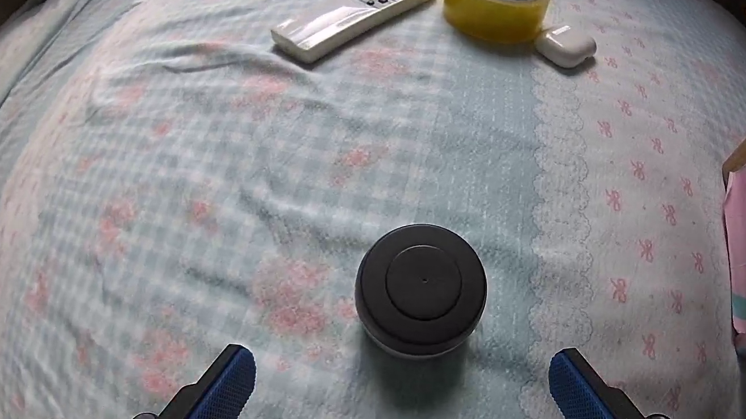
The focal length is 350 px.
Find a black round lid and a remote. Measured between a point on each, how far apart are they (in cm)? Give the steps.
Black round lid: at (420, 280), depth ≈ 13.5 cm
Remote: at (345, 16), depth ≈ 24.1 cm
Difference across the image ≈ 21.3 cm
Depth difference = 24.1 - 13.5 = 10.6 cm
Distance = sqrt(difference across the image^2 + depth difference^2) = sqrt(21.3^2 + 10.6^2) = 23.8 cm
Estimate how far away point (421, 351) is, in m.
0.13
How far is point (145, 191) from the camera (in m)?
0.20
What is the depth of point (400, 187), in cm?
19.8
